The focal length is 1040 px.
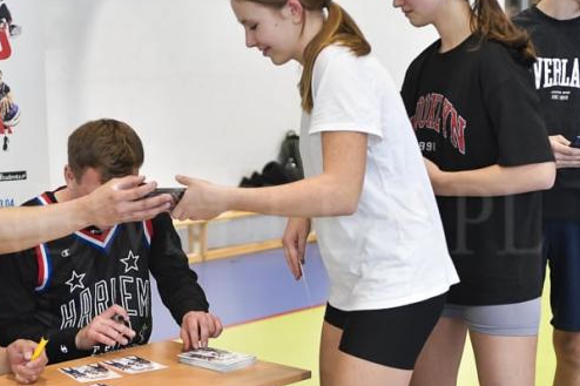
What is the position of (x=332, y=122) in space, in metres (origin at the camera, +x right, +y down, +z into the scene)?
(0.09, -0.15, 2.17)

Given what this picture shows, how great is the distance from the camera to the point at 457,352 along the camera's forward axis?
2.82 meters

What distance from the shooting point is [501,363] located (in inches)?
103

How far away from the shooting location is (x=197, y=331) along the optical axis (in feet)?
9.44

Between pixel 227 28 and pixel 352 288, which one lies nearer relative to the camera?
pixel 352 288

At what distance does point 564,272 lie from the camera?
3.35 metres

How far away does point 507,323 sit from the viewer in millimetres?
2606

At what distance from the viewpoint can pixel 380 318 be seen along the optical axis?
2.28m

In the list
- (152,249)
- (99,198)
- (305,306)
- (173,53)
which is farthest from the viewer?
(173,53)

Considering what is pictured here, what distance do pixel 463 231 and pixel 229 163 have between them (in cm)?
580

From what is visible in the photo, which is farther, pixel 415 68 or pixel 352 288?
pixel 415 68

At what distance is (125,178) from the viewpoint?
2282 millimetres

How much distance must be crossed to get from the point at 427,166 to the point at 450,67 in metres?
0.26

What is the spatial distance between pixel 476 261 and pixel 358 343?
1.66ft

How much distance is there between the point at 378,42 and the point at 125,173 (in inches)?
273

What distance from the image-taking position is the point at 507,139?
2.57 metres

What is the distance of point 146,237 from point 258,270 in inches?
175

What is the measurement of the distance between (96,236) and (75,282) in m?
0.14

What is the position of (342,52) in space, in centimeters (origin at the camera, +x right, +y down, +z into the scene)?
(11, -30, 223)

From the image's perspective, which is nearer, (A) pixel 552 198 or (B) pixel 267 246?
(A) pixel 552 198

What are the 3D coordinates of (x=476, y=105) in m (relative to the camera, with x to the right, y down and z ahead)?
(0.47, -0.22, 2.62)

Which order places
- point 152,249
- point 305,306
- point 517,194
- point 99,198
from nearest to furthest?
point 99,198, point 517,194, point 152,249, point 305,306

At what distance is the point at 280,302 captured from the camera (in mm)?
6585
